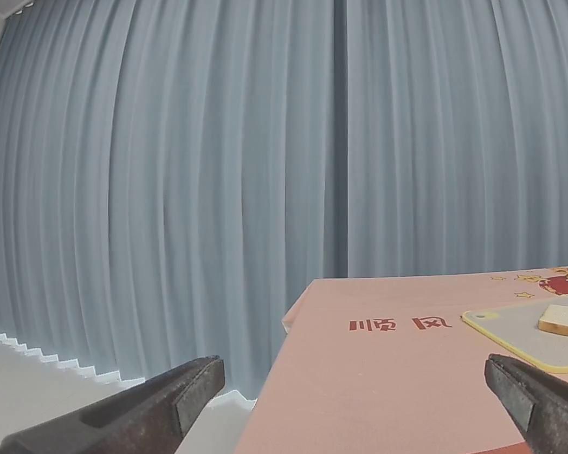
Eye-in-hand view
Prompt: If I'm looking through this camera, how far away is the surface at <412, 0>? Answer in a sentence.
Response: The surface at <412, 0> has a depth from the camera of 108.2 centimeters.

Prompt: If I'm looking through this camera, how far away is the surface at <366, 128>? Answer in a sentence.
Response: The surface at <366, 128> has a depth from the camera of 113.3 centimeters.

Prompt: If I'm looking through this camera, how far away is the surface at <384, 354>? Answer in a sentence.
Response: The surface at <384, 354> has a depth from the camera of 27.9 centimeters.

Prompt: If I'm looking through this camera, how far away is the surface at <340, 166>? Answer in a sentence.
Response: The surface at <340, 166> has a depth from the camera of 115.1 centimeters.

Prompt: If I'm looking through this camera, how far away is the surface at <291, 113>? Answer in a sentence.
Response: The surface at <291, 113> has a depth from the camera of 119.1 centimeters.

